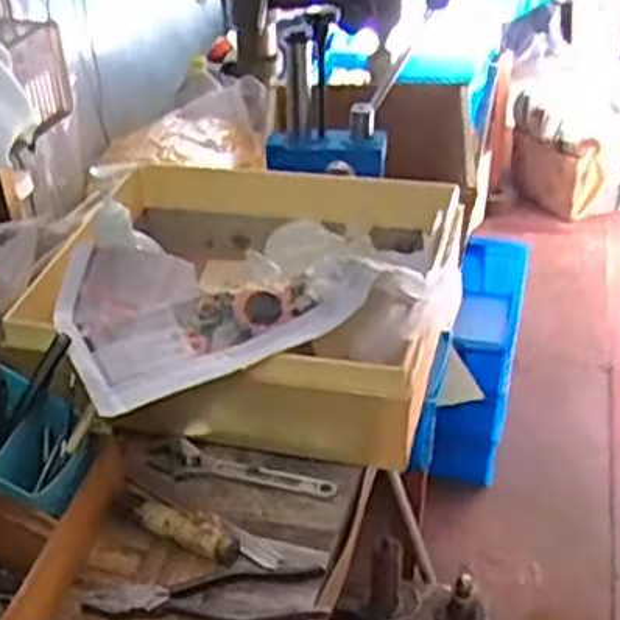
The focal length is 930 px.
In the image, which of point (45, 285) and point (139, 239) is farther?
point (139, 239)

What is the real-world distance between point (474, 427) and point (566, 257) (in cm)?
70.4

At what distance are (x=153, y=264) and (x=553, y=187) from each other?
1891 mm

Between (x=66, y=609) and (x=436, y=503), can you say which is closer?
(x=66, y=609)

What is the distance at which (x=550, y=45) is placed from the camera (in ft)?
9.21

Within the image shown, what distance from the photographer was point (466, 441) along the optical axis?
64.76 inches

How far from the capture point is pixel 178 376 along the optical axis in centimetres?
61.8

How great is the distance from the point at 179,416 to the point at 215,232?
274 mm

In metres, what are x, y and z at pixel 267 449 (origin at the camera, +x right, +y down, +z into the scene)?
(-0.032, 0.106, 0.703)

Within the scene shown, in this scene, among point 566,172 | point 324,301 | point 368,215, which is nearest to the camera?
point 324,301

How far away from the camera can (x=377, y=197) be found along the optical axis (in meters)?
0.86

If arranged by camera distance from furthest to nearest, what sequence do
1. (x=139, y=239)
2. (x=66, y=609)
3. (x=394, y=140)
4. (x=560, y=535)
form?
(x=560, y=535)
(x=394, y=140)
(x=139, y=239)
(x=66, y=609)

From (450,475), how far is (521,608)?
0.27 m

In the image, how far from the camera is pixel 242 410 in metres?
0.69

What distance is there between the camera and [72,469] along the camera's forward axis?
2.011 feet

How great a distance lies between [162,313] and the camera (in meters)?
0.65

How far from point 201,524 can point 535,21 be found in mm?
2388

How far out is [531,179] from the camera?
245.8cm

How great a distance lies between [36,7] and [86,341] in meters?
0.91

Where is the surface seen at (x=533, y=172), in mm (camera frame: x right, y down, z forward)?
(552, -337, 2450)

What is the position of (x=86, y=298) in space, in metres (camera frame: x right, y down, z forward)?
(-0.169, -0.009, 0.694)

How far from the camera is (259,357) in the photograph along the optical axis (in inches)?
25.07

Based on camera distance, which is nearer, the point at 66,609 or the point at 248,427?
the point at 66,609
